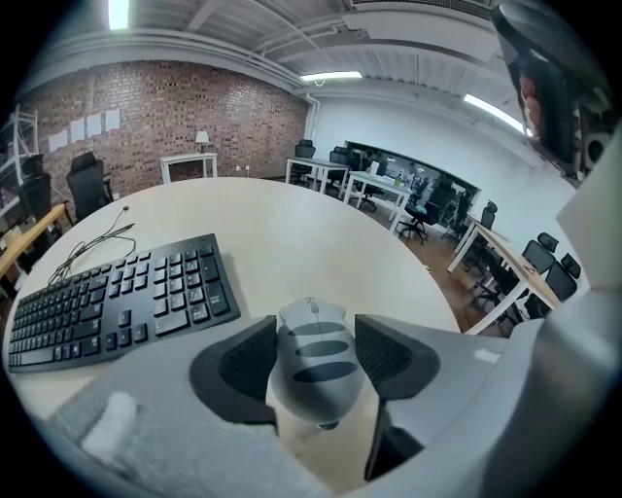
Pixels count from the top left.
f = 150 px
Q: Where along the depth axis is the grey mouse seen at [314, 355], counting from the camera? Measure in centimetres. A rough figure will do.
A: about 7 centimetres
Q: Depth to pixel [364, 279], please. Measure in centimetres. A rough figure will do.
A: about 20 centimetres
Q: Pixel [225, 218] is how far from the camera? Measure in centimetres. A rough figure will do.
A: about 28 centimetres
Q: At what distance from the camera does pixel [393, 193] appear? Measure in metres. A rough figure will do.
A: about 3.32 metres
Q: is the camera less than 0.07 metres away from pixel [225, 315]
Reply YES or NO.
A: NO
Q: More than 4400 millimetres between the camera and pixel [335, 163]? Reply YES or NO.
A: NO
